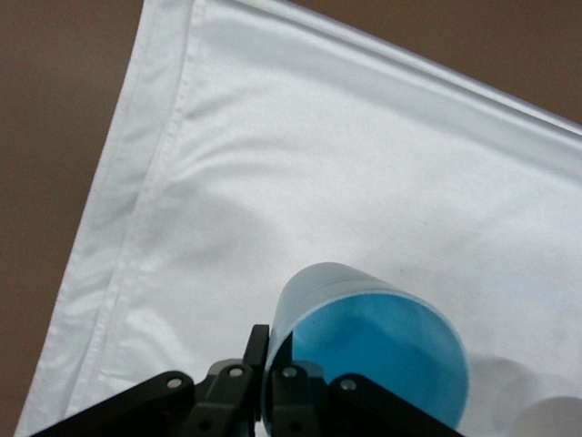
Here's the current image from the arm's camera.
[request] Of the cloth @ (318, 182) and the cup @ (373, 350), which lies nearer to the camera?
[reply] It looks like the cup is nearer.
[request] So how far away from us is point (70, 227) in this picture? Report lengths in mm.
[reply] 315 mm, roughly.
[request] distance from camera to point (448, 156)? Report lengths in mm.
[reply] 306 mm or so.
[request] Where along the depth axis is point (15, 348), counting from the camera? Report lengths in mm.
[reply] Estimated at 333 mm.
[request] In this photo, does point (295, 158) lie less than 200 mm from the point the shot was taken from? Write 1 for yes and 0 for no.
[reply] 0
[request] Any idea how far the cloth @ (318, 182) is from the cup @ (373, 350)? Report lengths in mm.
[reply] Approximately 157 mm.
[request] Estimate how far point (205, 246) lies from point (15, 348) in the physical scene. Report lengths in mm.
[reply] 211 mm
